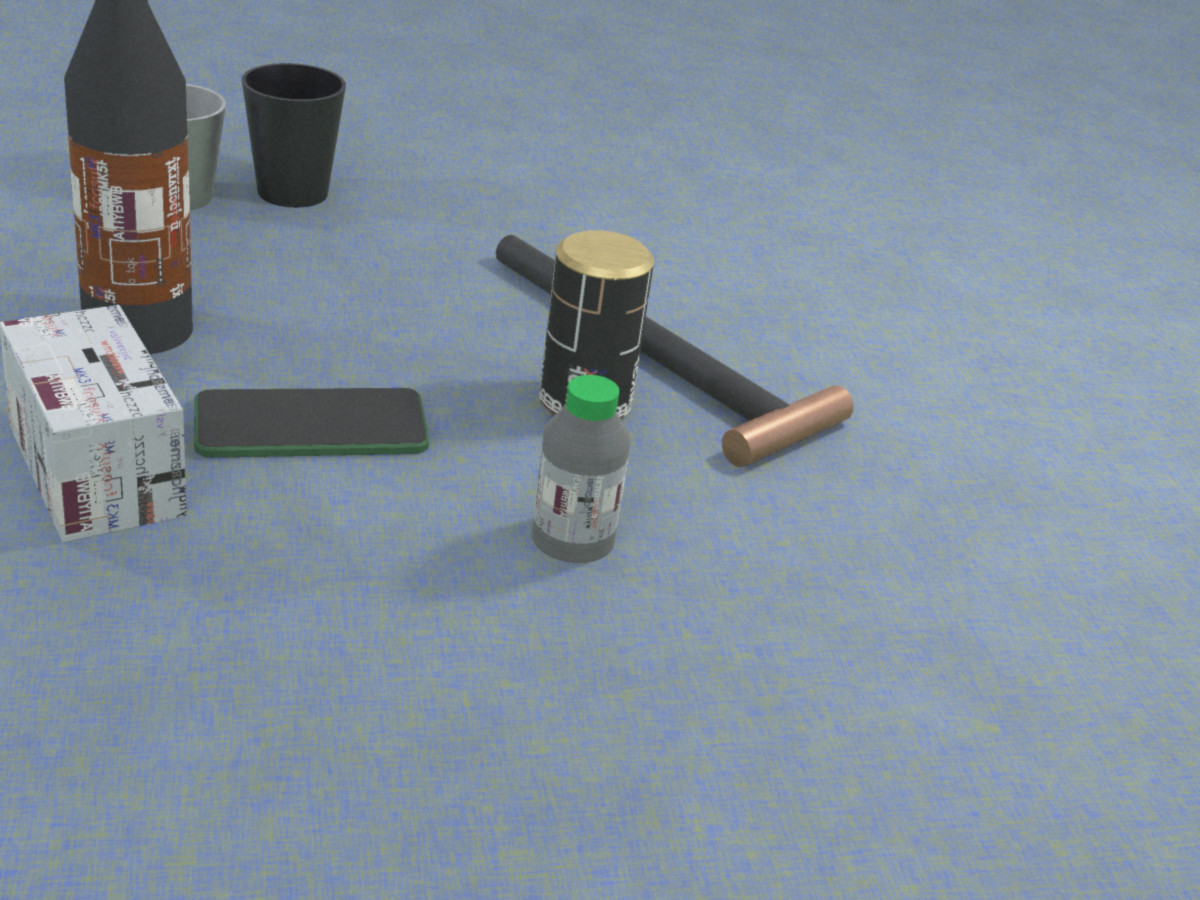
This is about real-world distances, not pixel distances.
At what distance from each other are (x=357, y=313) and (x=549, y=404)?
0.189 meters

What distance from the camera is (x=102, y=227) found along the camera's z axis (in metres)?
1.017

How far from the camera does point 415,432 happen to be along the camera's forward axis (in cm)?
101.7

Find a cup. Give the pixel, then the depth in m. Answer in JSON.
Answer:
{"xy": [293, 130], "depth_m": 1.246}

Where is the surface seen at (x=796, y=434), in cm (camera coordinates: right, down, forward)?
(13.6, -1.1, 106.0)

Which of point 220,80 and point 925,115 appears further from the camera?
point 925,115

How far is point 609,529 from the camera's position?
0.932 metres

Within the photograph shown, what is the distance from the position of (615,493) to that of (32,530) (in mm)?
343

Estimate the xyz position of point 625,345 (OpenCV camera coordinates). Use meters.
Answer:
(0.017, -0.070, 1.032)

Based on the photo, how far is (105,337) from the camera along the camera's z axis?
937mm

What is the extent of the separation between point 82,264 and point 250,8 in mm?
744

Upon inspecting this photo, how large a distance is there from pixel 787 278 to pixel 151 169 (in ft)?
1.773

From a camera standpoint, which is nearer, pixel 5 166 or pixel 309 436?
pixel 309 436

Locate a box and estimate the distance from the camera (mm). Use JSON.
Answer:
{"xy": [94, 421], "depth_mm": 861}

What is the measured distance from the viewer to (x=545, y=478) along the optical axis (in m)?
0.914

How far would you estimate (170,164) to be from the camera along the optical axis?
101.0 centimetres

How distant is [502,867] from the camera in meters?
0.731

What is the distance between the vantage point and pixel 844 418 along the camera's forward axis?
1097 millimetres

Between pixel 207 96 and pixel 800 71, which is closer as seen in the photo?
pixel 207 96
